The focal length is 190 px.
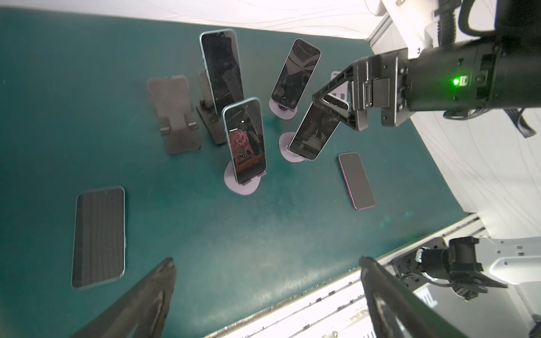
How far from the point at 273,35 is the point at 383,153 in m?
0.51

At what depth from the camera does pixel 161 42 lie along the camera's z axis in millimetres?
510

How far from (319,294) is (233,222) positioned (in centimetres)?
22.8

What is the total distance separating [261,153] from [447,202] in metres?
0.63

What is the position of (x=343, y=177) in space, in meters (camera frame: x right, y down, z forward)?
(0.208, 0.038, 0.516)

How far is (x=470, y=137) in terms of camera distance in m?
0.59

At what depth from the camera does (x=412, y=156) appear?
62.0 centimetres

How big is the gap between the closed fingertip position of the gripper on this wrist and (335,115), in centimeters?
19.0

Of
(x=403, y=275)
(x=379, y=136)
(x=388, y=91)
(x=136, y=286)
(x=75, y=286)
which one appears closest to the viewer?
(x=136, y=286)

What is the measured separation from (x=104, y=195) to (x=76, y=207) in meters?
0.04

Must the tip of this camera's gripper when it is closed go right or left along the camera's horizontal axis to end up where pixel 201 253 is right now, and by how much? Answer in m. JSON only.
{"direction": "left", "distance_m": 0.124}

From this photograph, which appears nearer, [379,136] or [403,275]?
[403,275]

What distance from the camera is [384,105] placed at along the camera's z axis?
18.6 centimetres

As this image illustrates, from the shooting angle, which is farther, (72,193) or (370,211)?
(370,211)

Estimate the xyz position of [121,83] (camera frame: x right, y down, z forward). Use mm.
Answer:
(-339, -172, 438)

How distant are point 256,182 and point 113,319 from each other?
0.38m

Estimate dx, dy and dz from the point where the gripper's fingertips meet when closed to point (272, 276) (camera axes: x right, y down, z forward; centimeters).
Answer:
(1.2, 16.4, 28.8)

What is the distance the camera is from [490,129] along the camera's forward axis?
550 mm

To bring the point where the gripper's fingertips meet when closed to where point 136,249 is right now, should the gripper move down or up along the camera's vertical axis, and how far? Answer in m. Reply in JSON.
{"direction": "down", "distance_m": 0.095}

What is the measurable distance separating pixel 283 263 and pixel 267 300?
69mm

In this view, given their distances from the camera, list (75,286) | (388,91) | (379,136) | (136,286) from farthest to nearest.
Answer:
(379,136), (75,286), (388,91), (136,286)

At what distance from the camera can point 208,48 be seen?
1.106 ft

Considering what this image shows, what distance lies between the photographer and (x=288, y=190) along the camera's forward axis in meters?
0.46

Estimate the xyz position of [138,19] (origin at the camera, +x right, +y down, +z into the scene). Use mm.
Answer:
(-353, -369, 519)

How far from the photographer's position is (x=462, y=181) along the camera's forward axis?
0.63 meters

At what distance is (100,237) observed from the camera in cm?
32.3

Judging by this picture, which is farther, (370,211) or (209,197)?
(370,211)
